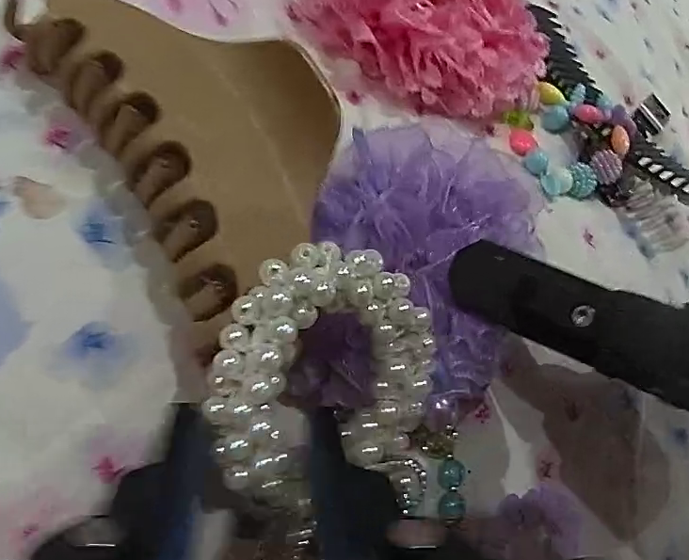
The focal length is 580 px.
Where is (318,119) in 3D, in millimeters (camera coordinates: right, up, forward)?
(-6, 40, 140)

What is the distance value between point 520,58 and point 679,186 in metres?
0.08

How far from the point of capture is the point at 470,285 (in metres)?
0.15

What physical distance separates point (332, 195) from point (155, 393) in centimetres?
6.6

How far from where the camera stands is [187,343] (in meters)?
0.14

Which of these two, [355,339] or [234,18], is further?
[234,18]

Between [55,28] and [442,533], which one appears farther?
[55,28]

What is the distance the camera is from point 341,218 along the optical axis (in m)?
0.15

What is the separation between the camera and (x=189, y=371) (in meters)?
0.13

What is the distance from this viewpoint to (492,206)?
158mm

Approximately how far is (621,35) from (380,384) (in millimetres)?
288

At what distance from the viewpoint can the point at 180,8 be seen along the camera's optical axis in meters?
0.17

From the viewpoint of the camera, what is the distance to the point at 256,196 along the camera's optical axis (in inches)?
5.24

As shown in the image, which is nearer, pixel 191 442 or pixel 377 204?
pixel 191 442

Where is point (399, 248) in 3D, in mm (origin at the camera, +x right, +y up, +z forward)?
(14, 8, 150)

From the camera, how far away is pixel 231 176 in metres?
0.13

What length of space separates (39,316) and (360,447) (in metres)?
0.08
